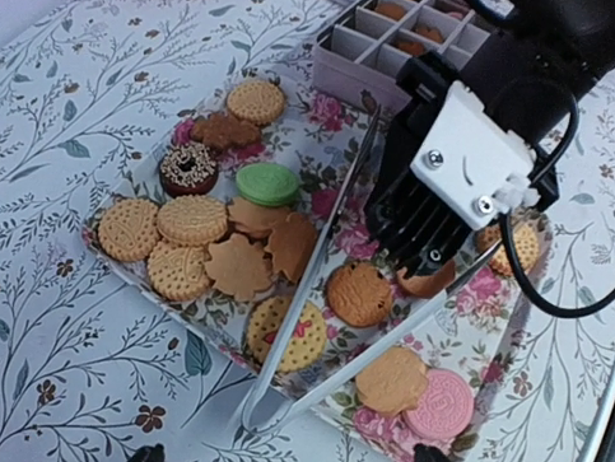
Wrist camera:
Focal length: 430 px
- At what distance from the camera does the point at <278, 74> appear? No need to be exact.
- 15 in
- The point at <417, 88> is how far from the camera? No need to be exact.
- 8 in
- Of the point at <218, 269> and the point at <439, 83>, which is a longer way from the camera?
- The point at <218, 269>
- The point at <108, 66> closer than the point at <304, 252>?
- Nope
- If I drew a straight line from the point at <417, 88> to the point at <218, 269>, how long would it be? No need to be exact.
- 6 in
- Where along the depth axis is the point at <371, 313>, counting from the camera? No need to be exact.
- 10 in
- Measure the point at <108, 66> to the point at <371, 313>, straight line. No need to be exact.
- 14 in
